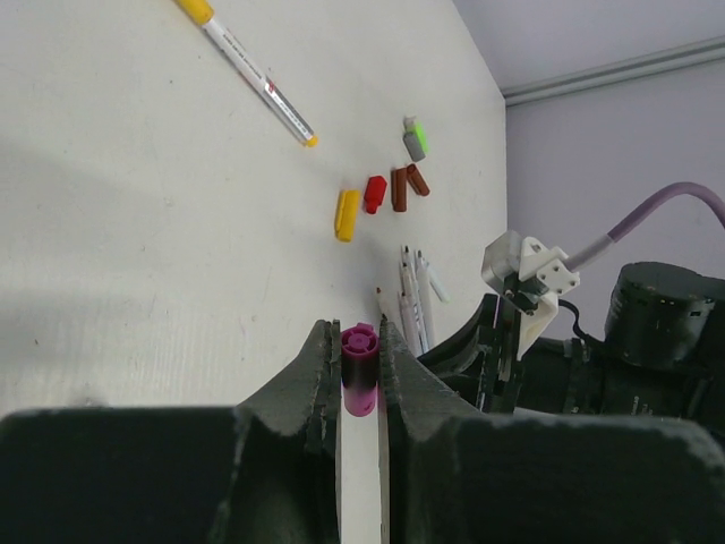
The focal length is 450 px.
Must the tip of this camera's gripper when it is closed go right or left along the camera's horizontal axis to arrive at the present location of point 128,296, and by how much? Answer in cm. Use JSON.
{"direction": "left", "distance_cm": 10.4}

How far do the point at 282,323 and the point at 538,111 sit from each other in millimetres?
755

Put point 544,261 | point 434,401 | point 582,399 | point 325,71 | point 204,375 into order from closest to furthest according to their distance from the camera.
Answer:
point 434,401
point 204,375
point 544,261
point 582,399
point 325,71

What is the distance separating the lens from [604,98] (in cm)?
78.0

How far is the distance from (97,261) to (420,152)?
339mm

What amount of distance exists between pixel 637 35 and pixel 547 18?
0.152 m

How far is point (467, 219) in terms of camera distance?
0.607 meters

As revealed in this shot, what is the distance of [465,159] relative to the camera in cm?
60.8

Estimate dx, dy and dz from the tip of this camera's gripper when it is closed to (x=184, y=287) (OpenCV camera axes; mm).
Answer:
(-89, -13, 71)

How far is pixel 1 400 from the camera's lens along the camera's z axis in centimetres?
15.4

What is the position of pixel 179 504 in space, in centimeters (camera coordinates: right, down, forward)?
(-1.4, 1.7, 3.3)

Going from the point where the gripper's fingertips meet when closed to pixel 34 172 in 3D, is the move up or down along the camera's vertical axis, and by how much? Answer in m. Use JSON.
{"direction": "up", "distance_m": 0.057}

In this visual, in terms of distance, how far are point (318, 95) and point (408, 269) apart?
0.583 ft

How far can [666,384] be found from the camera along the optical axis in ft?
0.969

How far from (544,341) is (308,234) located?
193 millimetres

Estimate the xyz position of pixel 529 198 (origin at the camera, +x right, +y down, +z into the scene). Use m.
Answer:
(0.309, -0.144, 0.822)

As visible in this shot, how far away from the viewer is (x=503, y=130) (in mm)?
812

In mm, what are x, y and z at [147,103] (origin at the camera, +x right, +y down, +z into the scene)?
(-101, -81, 207)

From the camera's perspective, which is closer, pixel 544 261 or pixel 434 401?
pixel 434 401

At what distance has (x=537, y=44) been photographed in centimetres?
70.2

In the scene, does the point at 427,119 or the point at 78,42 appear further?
the point at 427,119

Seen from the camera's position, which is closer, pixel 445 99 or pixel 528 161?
pixel 445 99

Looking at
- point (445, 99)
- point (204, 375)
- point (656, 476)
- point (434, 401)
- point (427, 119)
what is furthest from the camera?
point (445, 99)

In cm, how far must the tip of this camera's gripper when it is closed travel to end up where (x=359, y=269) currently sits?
21.5

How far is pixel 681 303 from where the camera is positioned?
26.4 cm

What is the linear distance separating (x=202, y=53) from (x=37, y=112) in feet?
0.315

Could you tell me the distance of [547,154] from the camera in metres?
0.816
